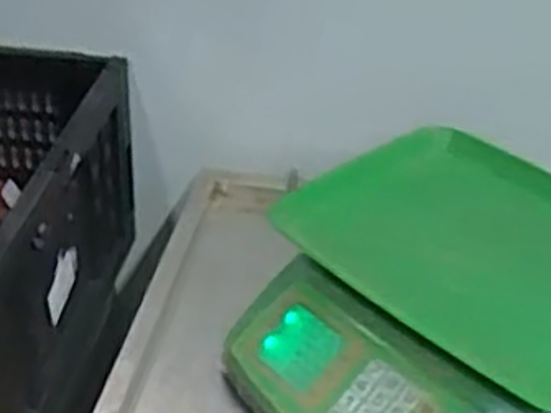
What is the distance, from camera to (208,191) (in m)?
1.022

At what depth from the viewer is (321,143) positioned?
142.7 centimetres

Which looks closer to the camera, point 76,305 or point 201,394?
point 201,394

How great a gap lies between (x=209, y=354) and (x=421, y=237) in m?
0.199

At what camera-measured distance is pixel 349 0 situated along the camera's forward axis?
1.172m

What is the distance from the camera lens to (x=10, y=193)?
961mm

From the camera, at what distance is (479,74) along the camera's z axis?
1.258 meters

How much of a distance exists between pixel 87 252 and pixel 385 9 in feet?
1.515

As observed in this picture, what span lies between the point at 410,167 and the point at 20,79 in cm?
38.7

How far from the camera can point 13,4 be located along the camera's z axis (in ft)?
3.430

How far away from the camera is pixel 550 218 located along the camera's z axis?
0.821 metres

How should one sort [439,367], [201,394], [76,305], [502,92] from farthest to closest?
[502,92]
[76,305]
[201,394]
[439,367]

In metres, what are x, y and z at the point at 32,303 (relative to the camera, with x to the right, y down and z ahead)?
(-0.199, 0.079, 0.818)

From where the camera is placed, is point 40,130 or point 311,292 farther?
point 40,130

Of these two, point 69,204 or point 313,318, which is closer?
point 313,318

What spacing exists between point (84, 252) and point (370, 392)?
0.339 meters

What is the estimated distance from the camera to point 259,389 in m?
0.773

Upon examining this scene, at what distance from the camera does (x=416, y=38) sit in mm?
1216

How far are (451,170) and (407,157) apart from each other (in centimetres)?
4.6

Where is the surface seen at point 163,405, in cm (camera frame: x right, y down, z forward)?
(-8.8, 15.7, 79.3)

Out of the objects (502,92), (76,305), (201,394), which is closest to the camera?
(201,394)

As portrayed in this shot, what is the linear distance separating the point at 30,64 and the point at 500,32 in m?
0.528

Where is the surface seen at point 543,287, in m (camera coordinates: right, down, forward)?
(0.196, 0.059, 0.764)
